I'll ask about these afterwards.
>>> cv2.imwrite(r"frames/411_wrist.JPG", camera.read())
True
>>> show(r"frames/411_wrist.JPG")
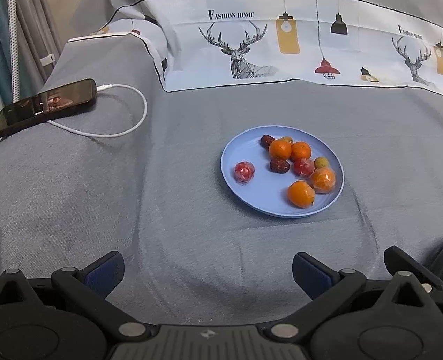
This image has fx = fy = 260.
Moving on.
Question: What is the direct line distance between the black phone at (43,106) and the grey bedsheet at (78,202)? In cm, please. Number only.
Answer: 16.0

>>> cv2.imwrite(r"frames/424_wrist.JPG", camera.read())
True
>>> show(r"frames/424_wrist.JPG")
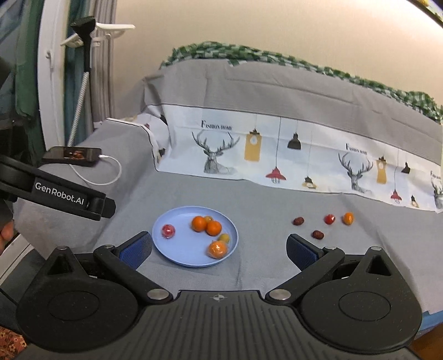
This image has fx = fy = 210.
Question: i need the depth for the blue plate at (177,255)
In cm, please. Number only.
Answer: 42.7

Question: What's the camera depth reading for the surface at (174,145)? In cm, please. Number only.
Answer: 80.8

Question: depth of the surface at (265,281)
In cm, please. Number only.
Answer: 38.6

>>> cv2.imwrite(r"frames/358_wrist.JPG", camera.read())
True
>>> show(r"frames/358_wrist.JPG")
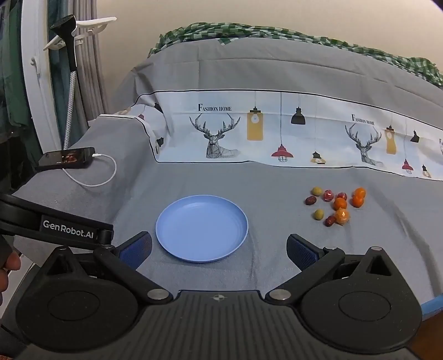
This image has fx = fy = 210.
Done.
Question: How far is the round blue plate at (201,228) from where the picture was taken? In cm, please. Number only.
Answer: 45.5

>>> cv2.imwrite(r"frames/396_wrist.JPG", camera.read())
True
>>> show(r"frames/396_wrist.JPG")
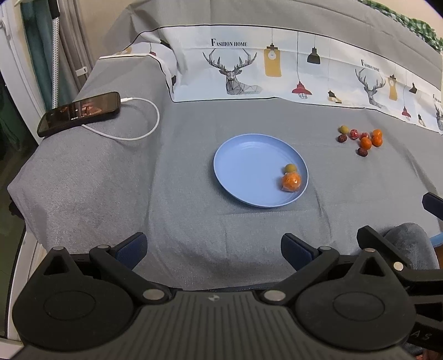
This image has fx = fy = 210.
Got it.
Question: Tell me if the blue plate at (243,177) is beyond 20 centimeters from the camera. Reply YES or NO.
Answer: YES

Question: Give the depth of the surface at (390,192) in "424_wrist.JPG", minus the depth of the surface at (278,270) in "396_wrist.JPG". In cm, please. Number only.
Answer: 40.1

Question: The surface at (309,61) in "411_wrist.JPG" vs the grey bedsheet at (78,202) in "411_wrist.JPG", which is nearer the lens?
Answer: grey bedsheet at (78,202) in "411_wrist.JPG"

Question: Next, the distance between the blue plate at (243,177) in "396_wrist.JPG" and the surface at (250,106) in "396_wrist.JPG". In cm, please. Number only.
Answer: 28.0

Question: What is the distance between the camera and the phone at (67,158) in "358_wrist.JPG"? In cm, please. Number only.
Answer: 39.1

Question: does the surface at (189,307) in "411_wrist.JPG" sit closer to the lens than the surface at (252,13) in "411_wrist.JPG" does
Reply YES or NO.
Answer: YES

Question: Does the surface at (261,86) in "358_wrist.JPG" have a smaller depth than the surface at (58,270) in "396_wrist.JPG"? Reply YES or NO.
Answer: NO

